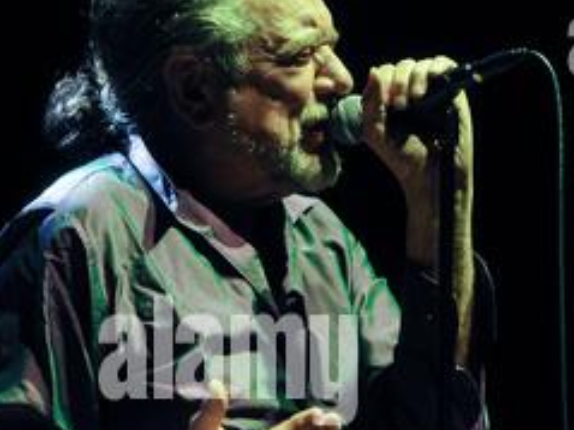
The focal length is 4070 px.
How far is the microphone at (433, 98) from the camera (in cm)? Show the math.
Edge pixels: (331, 110), (529, 51)
True span across the view ≈ 27.7 cm
Span in the image = √((529 - 331)² + (110 - 51)²) = 207 px
Distance = focal length · true span / span in the image = 4070 · 27.7 / 207 = 544.6 cm
